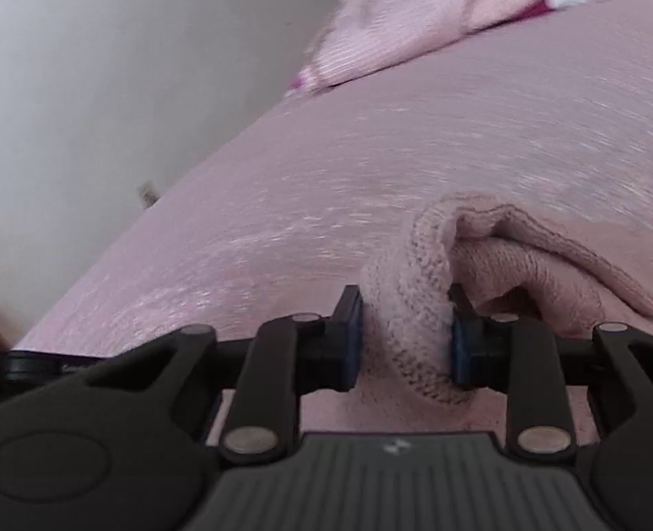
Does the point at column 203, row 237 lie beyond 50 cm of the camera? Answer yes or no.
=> yes
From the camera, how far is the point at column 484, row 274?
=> Somewhere near 14 cm.
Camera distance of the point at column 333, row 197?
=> Its depth is about 59 cm.
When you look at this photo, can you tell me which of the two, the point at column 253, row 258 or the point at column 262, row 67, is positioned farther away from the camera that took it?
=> I think the point at column 262, row 67.
